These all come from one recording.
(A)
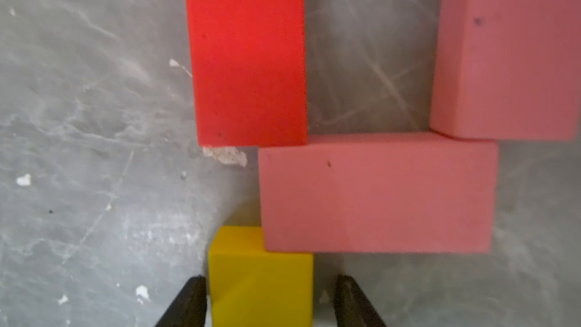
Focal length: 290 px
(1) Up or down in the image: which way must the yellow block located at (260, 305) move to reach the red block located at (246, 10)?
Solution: up
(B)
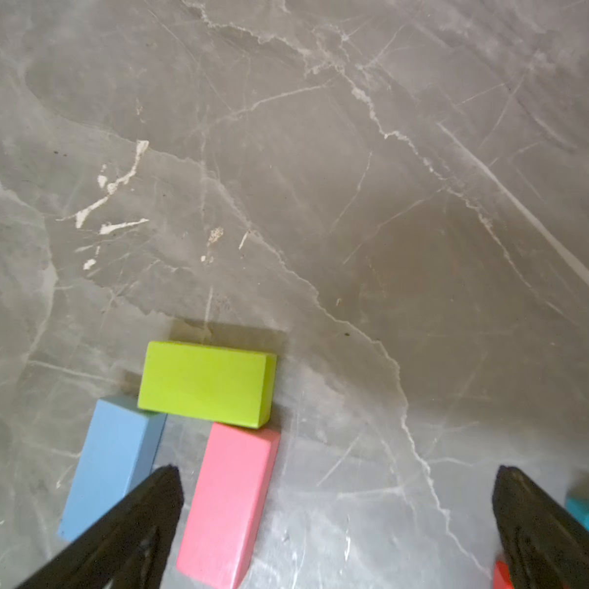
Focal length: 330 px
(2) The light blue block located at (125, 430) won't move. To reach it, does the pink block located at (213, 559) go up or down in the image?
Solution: up
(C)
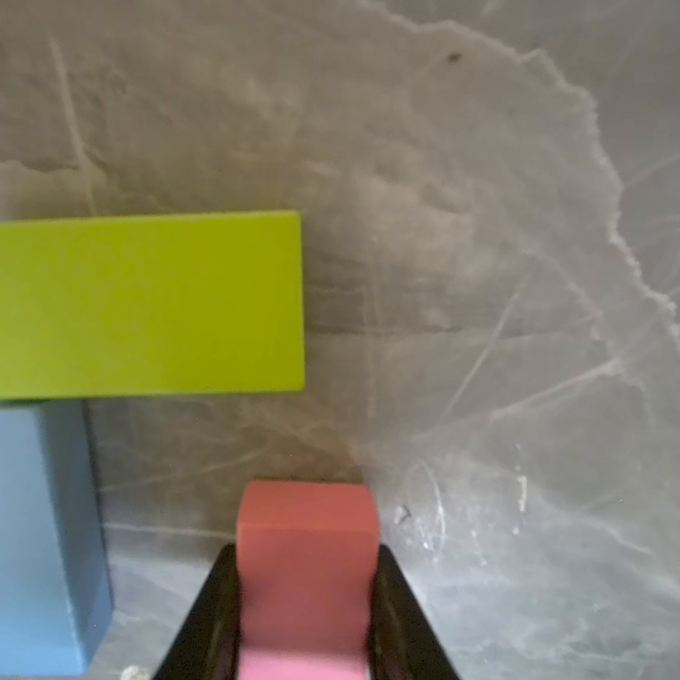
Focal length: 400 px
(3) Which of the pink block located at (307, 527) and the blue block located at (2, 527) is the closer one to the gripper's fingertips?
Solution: the pink block
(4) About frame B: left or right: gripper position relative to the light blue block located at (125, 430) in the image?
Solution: right
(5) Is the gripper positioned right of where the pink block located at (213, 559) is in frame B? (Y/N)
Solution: Y
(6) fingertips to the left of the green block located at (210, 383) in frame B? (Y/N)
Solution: N
